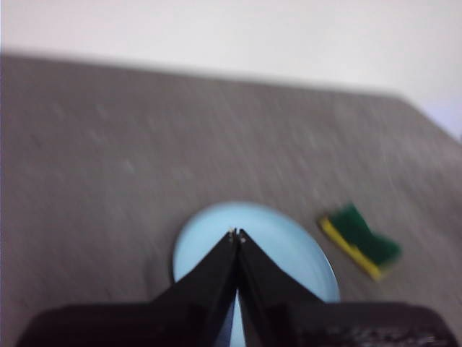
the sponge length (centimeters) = 11.4
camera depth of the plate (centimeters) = 44.4
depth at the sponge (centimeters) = 48.4
